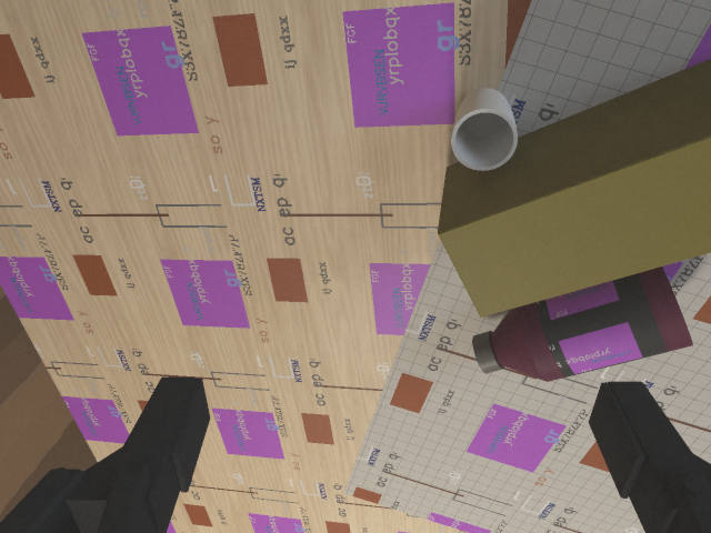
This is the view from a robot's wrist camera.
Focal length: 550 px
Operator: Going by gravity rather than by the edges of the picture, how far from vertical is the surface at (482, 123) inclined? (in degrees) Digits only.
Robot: 90
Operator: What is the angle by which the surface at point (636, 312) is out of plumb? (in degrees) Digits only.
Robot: 53
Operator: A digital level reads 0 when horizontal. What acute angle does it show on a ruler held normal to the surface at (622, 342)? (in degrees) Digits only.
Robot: 84
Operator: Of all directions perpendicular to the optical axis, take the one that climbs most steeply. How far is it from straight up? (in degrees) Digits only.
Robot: 55
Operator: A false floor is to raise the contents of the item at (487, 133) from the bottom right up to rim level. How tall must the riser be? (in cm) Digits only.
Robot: 4.5
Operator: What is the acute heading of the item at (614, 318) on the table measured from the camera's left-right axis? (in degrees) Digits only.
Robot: 31
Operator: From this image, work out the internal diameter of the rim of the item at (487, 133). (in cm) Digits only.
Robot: 3.2
